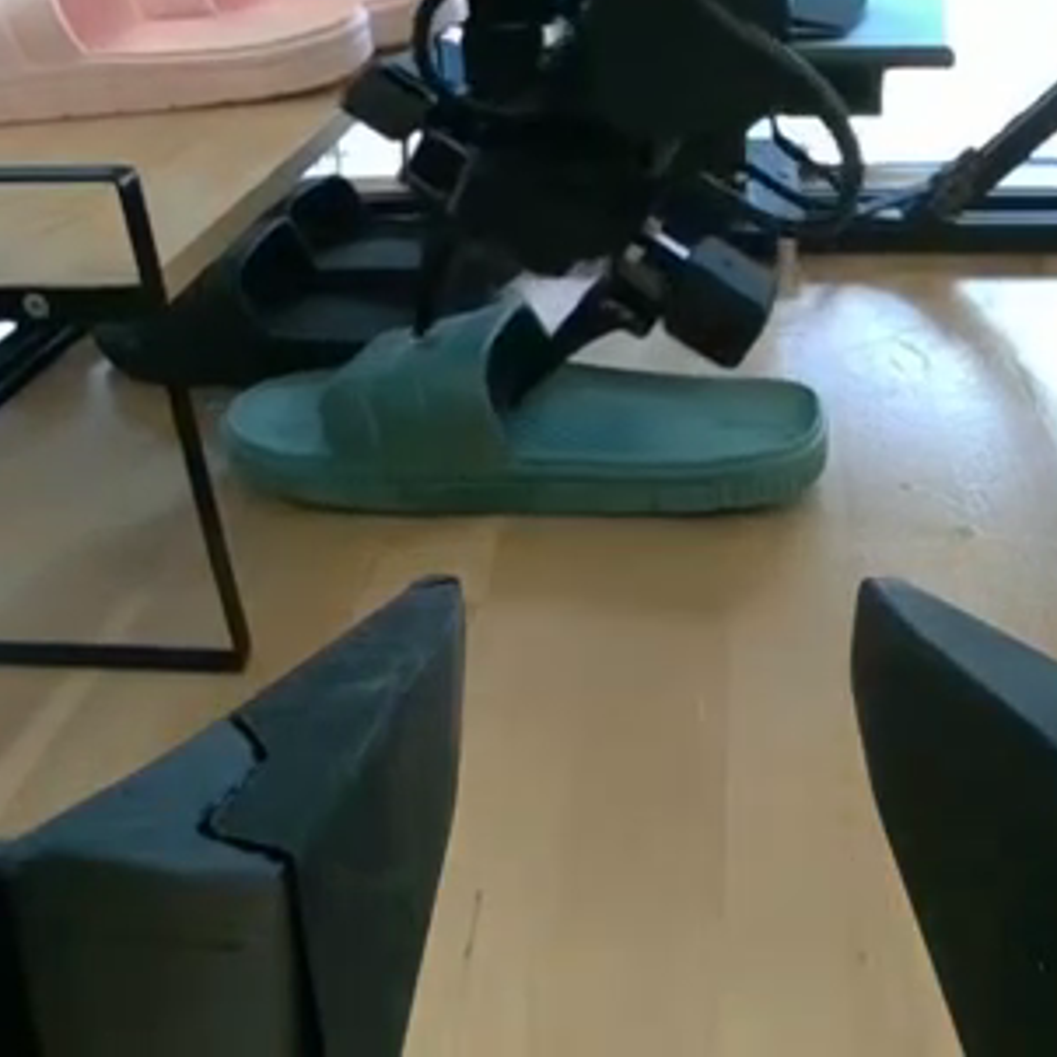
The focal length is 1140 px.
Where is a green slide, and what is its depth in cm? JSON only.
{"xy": [390, 432], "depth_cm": 47.0}
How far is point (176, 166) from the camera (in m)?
0.434
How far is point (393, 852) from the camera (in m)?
0.080
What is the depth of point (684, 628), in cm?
40.6
